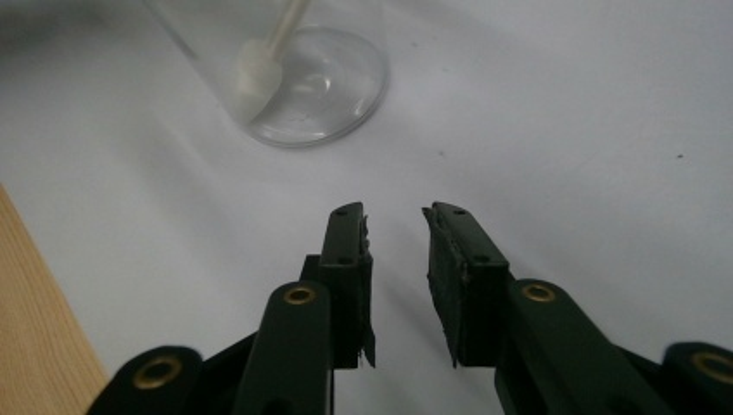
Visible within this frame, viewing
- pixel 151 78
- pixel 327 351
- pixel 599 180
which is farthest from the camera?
pixel 151 78

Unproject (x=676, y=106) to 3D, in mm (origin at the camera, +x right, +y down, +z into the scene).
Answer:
(120, -39, 143)

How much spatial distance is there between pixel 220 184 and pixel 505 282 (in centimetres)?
13.4

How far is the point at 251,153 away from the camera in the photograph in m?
0.17

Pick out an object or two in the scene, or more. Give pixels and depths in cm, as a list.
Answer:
- jar (303,89): 18.0 cm
- white stick (261,59): 18.7 cm

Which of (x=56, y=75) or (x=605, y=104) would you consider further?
(x=56, y=75)

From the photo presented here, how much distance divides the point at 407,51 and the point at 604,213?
0.366 ft

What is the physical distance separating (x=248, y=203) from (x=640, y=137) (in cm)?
15.8

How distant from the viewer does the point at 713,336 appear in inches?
4.35

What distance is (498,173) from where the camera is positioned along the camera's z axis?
0.482 feet

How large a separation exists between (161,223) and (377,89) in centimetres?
11.3

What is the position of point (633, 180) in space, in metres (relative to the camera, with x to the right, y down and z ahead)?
(0.097, -0.010, 0.135)

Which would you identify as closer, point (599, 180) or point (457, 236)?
point (457, 236)

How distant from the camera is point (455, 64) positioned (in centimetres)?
17.2

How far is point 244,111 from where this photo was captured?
0.588 feet

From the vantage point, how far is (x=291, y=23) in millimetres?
195

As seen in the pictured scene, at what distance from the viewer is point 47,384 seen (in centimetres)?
14.2

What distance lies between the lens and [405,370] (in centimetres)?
12.5
